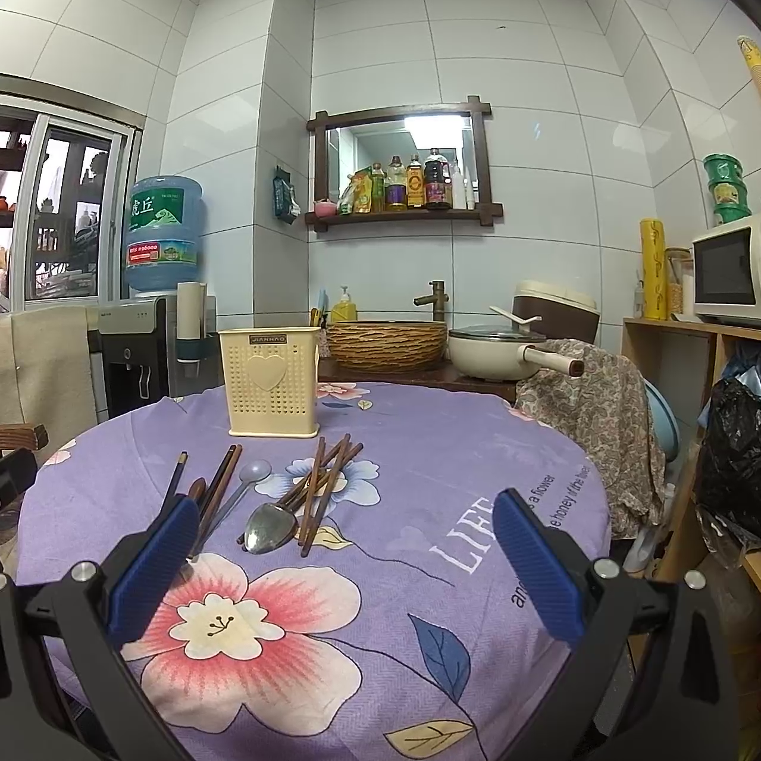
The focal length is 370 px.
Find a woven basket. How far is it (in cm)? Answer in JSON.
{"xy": [372, 345], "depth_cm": 100.1}
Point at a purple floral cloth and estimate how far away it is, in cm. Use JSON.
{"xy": [405, 641], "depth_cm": 16.5}
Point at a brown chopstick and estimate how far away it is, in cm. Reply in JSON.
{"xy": [339, 461], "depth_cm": 42.4}
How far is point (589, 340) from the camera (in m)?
0.971
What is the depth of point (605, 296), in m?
1.094
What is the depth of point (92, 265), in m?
1.050
